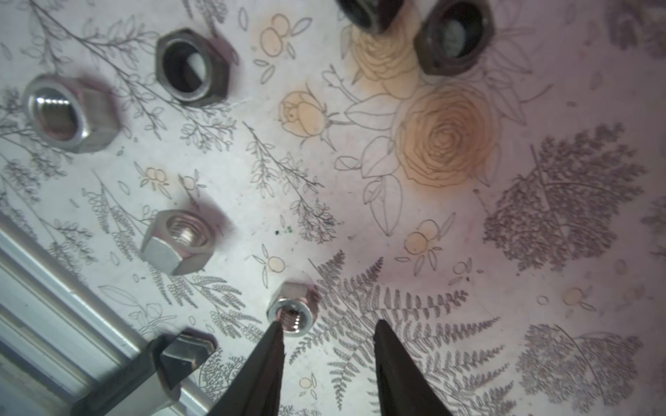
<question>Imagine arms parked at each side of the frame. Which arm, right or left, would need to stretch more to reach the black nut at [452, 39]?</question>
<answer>Left</answer>
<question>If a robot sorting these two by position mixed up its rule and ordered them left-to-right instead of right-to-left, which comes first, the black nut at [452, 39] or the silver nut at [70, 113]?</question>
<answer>The silver nut</answer>
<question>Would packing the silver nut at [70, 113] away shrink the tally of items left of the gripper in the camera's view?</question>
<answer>Yes</answer>
